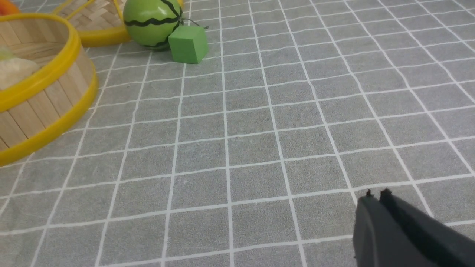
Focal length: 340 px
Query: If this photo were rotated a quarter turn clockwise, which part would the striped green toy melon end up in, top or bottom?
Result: Top
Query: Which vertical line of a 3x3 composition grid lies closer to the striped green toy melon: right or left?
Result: Left
